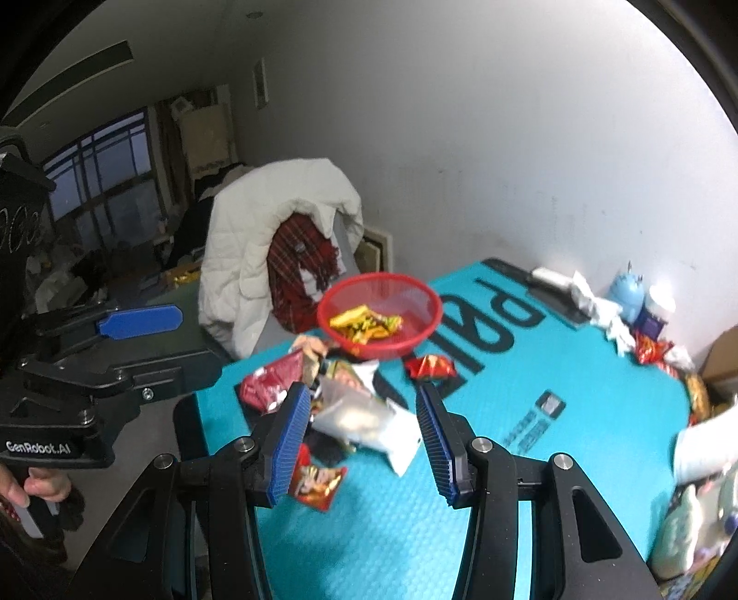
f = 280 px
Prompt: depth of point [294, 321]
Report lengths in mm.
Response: 903mm

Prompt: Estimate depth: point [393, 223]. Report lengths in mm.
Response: 985mm

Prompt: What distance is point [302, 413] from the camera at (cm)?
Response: 10.8cm

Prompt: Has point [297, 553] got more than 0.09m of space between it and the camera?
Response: yes

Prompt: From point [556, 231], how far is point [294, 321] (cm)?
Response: 79.0cm

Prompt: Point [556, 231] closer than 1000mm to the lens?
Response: yes

